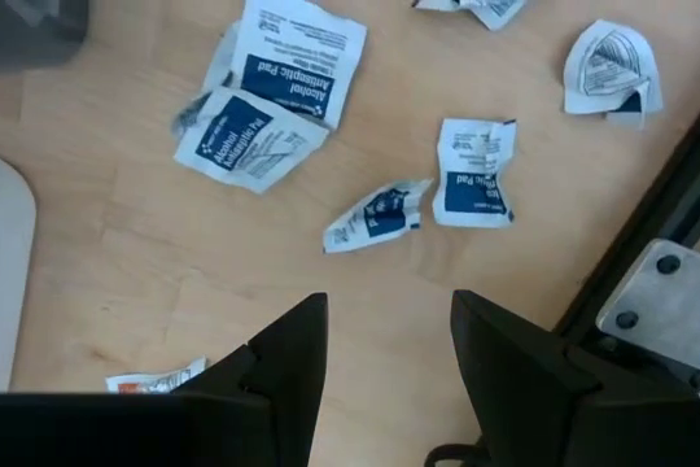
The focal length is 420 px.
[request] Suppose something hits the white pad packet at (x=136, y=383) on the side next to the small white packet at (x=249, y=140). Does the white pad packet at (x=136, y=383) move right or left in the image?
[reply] left
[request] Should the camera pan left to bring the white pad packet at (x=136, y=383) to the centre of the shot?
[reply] yes
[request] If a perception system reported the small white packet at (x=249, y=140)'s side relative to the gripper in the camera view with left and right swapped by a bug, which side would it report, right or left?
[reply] right
